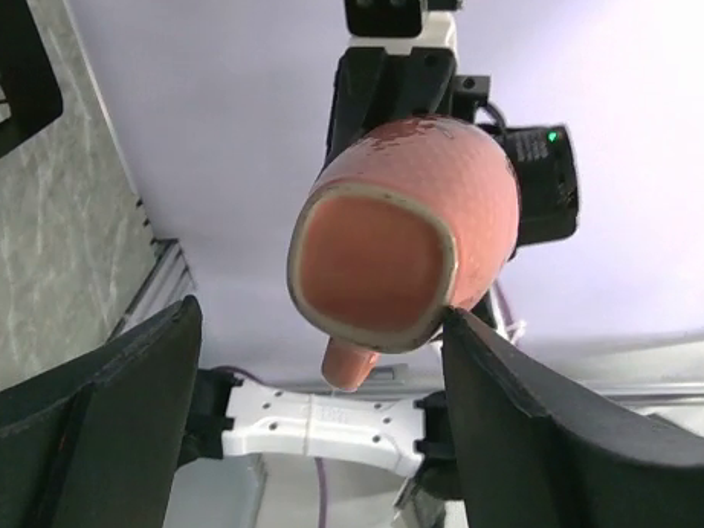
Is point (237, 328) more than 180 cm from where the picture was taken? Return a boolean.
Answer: False
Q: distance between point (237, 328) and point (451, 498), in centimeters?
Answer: 47.7
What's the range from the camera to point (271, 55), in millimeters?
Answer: 686
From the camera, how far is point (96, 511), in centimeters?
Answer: 8.9
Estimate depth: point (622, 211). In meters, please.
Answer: 0.791
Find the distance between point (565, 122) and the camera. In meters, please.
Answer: 0.719
